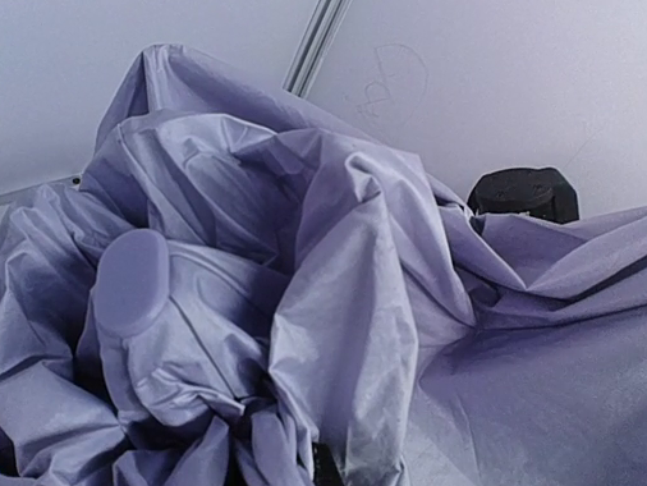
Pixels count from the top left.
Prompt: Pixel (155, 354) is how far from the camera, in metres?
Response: roughly 0.08 m

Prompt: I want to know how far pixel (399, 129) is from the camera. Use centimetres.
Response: roughly 69 cm

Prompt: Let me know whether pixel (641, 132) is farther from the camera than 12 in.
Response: yes

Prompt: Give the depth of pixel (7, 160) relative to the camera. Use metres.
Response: roughly 0.36 m

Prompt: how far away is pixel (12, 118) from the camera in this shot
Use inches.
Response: roughly 13 in

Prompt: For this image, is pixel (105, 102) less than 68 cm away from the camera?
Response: yes

